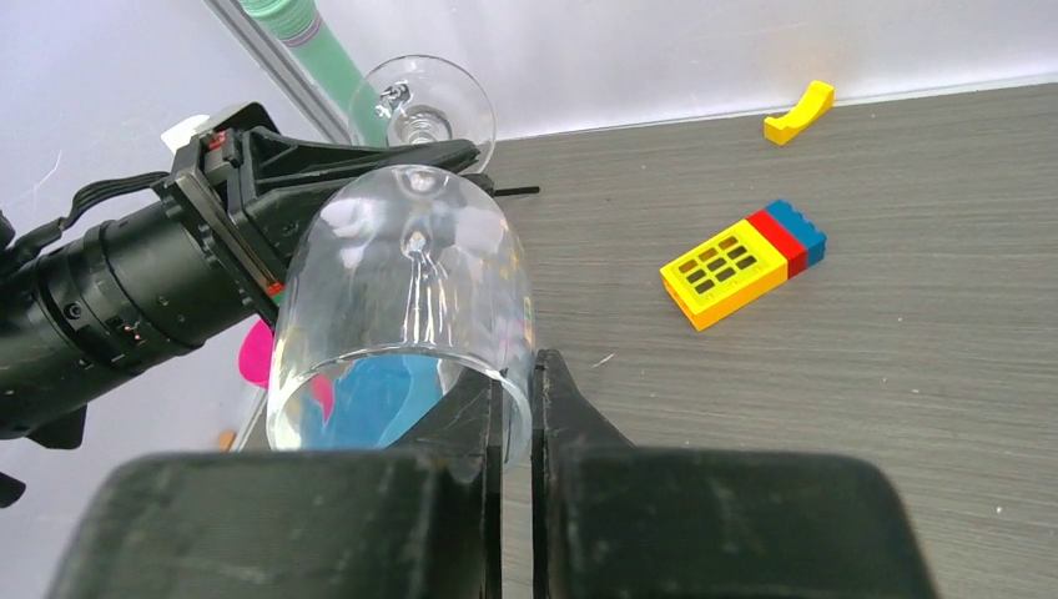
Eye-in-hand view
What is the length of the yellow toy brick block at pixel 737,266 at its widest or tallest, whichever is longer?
10.1cm

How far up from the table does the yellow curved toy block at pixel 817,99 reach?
2.4cm

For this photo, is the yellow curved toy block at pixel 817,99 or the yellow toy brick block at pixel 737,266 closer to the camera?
the yellow toy brick block

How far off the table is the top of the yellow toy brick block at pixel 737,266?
3.4cm

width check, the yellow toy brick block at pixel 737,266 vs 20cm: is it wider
no

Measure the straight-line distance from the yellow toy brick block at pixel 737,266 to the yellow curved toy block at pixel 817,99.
23.7cm

